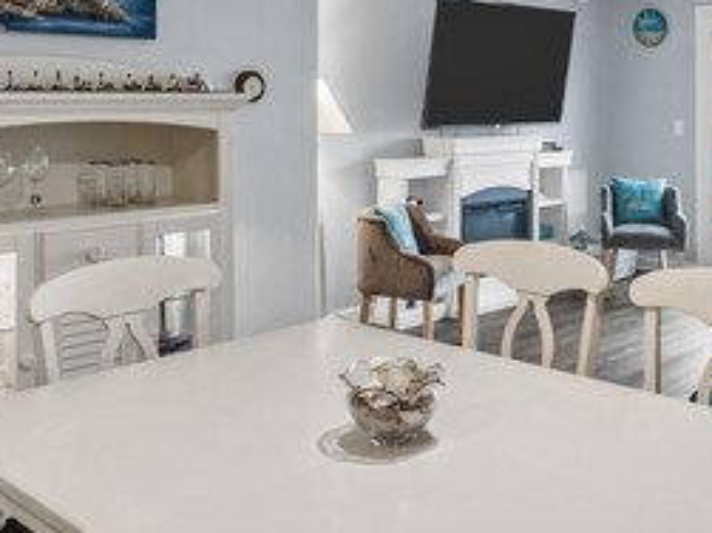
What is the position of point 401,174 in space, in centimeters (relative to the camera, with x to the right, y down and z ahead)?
(29, -57, 542)

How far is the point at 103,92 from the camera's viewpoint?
3238mm

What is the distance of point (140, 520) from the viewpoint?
139 centimetres

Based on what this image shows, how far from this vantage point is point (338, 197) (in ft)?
17.6

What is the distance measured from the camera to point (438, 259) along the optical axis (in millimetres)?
4903

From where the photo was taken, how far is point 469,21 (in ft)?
18.7

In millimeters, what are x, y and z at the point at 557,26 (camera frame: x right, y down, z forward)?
(1469, -1746, 6225)

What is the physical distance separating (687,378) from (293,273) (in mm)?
1961

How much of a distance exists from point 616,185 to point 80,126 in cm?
397

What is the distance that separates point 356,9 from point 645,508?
443cm

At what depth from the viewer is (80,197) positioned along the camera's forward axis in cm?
362

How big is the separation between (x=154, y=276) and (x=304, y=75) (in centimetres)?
199

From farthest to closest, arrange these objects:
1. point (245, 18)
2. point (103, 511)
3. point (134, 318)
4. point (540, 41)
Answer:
point (540, 41) → point (245, 18) → point (134, 318) → point (103, 511)

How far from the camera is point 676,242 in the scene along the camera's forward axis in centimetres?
596

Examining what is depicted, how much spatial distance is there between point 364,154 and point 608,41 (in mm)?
2870

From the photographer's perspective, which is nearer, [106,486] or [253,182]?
[106,486]

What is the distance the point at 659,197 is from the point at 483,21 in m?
1.79

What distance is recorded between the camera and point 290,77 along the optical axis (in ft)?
13.4

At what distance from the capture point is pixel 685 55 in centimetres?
665

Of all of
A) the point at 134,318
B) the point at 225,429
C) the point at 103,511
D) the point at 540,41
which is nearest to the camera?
the point at 103,511

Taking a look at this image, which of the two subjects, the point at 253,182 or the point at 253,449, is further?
the point at 253,182

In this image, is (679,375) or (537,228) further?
(537,228)

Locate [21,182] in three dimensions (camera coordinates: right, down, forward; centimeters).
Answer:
(-121, -33, 347)
